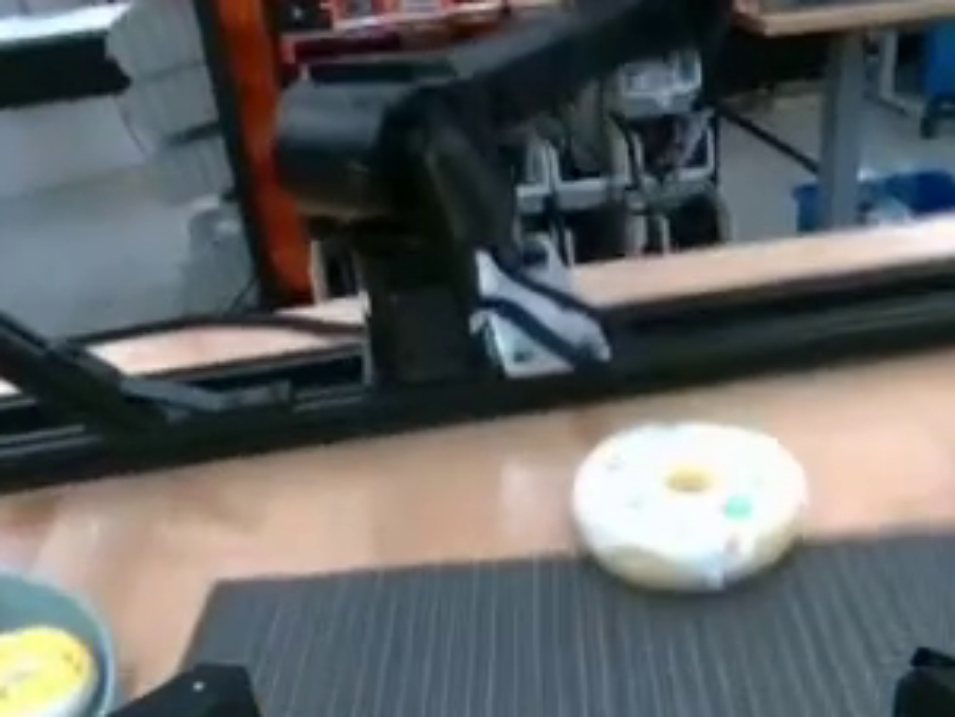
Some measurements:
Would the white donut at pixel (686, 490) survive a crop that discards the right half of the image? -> no
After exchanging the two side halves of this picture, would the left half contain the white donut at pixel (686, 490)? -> yes
